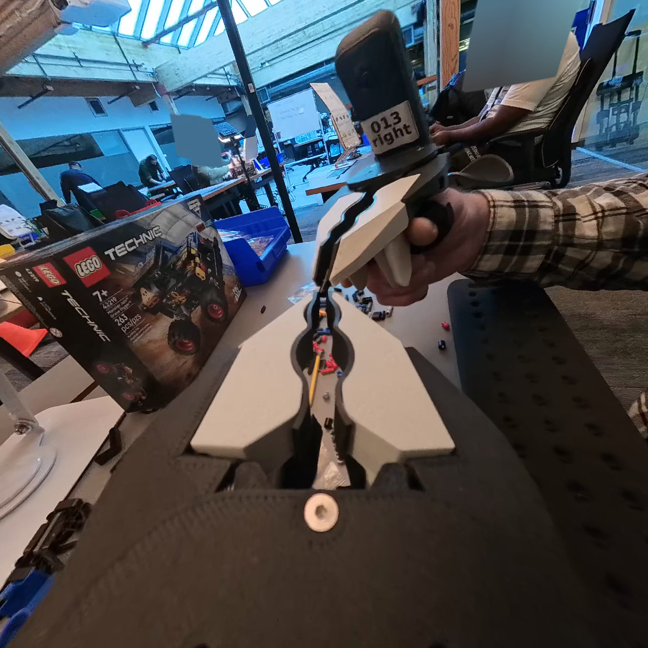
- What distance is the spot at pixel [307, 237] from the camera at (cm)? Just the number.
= 300.9
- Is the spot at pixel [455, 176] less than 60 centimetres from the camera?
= Yes
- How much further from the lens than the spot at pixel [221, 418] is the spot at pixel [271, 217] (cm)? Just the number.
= 59.6
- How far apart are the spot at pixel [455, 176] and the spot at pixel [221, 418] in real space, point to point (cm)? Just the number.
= 53.9
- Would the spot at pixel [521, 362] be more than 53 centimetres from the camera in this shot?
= No
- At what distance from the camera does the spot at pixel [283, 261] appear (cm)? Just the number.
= 63.1
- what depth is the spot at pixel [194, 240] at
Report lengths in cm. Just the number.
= 39.8
